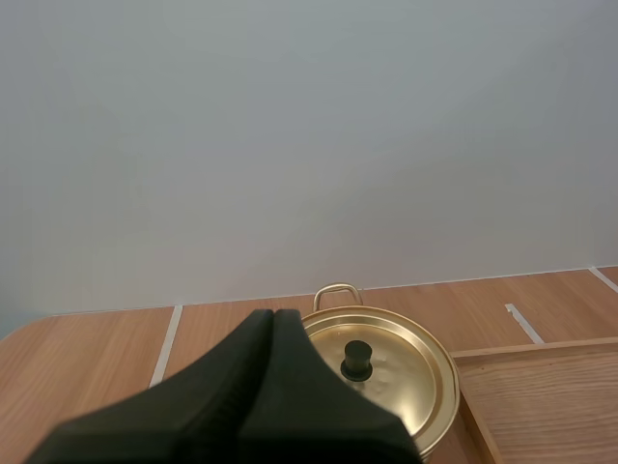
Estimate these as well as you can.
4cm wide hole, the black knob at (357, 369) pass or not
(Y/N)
Y

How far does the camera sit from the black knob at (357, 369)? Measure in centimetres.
31.8cm

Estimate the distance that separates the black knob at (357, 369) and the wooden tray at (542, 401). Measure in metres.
0.200m

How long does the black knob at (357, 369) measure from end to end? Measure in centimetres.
3.4cm

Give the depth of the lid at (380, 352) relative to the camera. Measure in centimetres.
34.4cm

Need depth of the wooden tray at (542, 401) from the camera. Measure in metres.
0.366m

